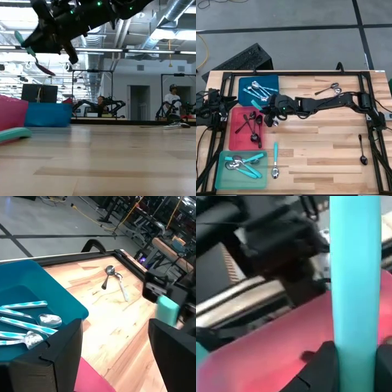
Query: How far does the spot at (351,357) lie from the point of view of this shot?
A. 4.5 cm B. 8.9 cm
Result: B
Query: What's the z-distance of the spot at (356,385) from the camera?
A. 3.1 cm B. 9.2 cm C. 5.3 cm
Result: B
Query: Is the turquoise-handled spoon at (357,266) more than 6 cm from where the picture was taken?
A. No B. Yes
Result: B
